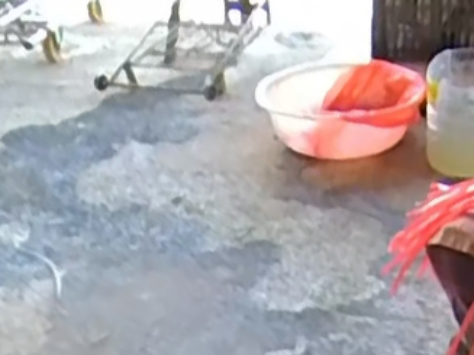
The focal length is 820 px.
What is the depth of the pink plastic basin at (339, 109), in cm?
174.4
